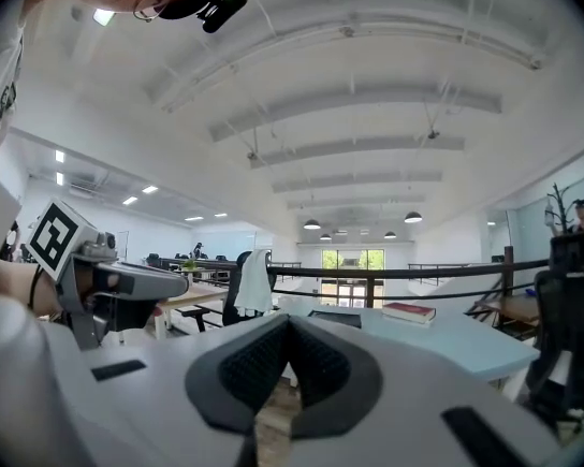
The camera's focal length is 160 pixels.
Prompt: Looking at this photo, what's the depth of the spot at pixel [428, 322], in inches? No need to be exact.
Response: 23

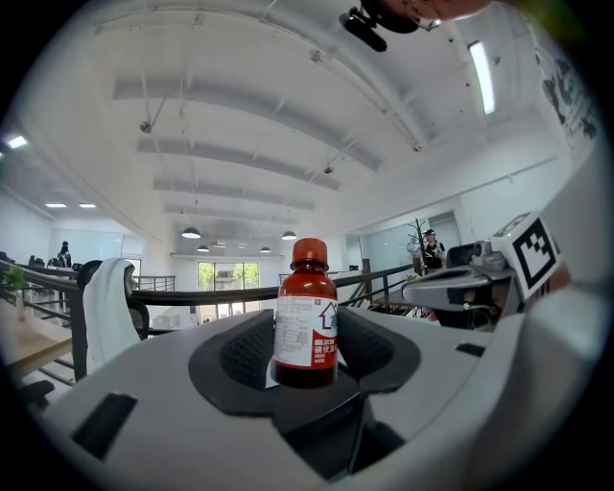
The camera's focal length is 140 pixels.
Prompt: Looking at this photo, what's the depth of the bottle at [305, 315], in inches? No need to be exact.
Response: 3

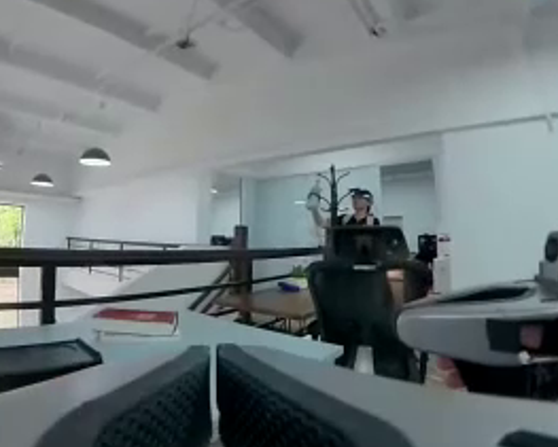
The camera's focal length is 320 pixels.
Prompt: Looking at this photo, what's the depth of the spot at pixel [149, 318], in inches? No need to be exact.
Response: 39

